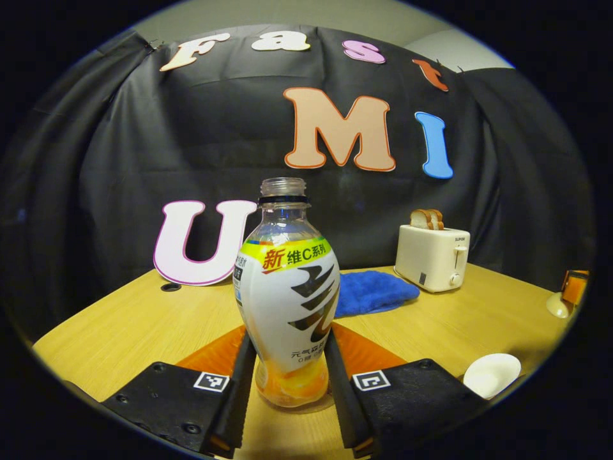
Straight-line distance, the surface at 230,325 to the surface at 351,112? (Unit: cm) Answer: It comes to 73.0 cm.
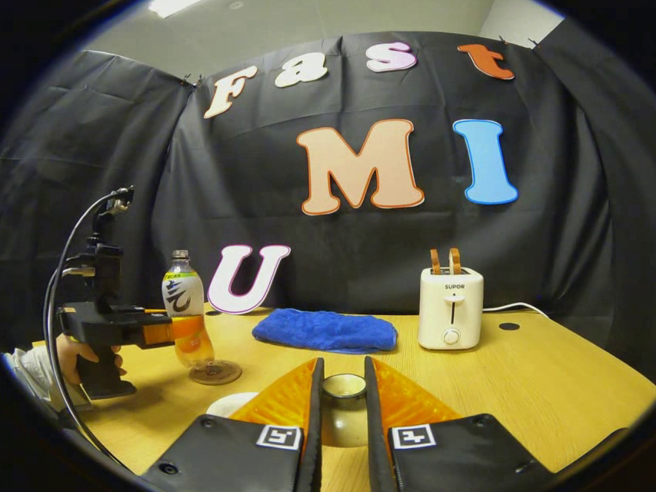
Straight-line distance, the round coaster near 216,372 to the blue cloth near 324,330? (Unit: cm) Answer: It comes to 26.4 cm.
